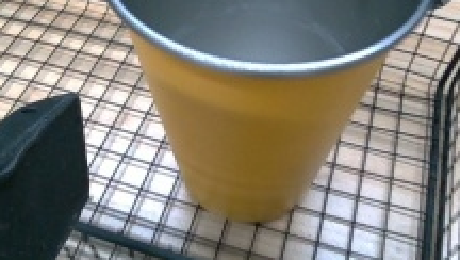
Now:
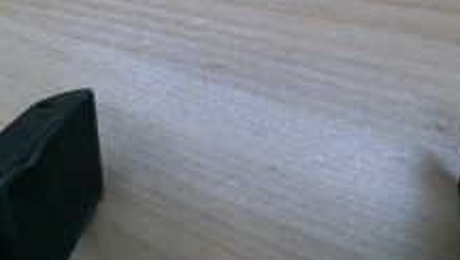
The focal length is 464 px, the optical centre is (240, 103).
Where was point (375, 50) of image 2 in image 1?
out of view
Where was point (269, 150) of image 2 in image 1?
out of view
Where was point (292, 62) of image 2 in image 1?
out of view
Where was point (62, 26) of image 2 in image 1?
out of view
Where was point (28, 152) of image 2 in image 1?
on the gripper
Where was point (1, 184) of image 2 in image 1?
on the gripper
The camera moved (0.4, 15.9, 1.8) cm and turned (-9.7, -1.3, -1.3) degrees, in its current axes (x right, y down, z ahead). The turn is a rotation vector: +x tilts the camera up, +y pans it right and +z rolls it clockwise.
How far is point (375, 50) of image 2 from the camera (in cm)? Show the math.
Same point in image 1: out of view, so can't triangulate
Depth ≈ 11.8 cm
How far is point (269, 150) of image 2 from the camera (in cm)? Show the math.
Same point in image 1: out of view, so can't triangulate
Depth ≈ 10.5 cm
